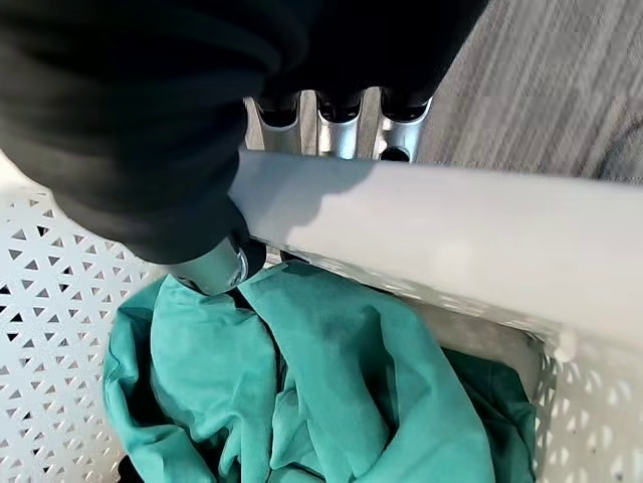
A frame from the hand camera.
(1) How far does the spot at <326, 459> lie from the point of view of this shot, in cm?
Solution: approximately 13.2cm
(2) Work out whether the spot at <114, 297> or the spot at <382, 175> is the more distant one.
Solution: the spot at <114, 297>
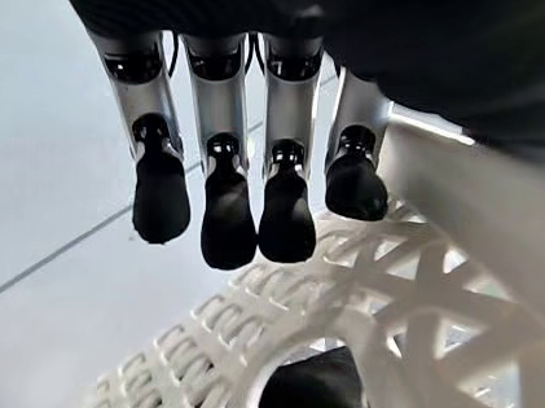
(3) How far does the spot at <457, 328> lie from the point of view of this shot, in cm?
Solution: approximately 7.8cm
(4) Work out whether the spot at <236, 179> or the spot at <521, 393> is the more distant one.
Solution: the spot at <236, 179>
